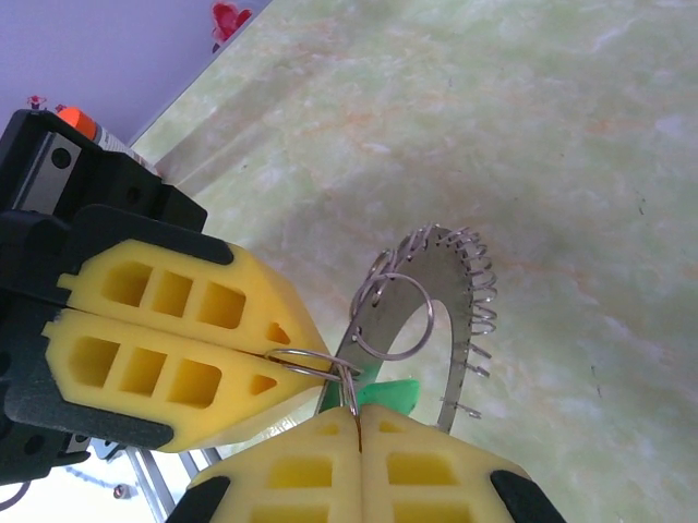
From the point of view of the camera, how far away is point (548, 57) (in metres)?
0.350

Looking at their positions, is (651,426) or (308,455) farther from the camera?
(651,426)

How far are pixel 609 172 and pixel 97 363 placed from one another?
12.61 inches

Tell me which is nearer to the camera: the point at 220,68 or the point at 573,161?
the point at 573,161

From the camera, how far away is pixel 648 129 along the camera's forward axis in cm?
29.5

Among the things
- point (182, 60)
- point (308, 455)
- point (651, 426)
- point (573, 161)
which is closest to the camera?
point (308, 455)

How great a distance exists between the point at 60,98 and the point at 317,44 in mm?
341

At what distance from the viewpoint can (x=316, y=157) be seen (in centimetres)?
40.4

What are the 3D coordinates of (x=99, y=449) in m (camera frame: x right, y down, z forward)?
(-0.213, 0.158, 0.355)

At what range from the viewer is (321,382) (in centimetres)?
10.2

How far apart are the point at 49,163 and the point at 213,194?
32.8cm

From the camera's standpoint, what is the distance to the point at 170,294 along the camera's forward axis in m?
0.104

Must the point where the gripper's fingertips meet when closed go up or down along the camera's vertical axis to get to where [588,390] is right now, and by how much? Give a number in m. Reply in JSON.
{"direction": "down", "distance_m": 0.039}

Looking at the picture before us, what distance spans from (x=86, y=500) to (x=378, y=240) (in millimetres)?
327

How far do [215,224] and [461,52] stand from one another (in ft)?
0.934

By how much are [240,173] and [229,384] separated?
36.8 cm

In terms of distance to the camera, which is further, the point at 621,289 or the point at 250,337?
the point at 621,289

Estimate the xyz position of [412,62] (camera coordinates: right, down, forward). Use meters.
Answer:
(0.058, -0.192, 0.405)

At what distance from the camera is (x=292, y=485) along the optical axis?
0.238 ft

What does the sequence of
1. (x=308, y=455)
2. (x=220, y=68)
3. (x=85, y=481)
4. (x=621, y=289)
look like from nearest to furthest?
(x=308, y=455) < (x=621, y=289) < (x=85, y=481) < (x=220, y=68)

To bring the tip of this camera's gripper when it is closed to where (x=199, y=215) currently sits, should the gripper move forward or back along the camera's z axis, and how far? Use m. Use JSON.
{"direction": "forward", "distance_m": 0.075}

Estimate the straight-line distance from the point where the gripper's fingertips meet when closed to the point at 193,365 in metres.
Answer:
0.042

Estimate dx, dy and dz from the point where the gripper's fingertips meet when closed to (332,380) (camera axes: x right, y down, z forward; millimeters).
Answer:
(-7, -7, 13)

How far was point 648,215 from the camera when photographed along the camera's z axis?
0.897 ft

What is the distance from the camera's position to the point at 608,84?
0.320 m

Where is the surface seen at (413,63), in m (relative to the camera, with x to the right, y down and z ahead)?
(0.059, -0.190, 0.405)

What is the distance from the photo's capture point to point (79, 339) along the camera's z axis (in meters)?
0.097
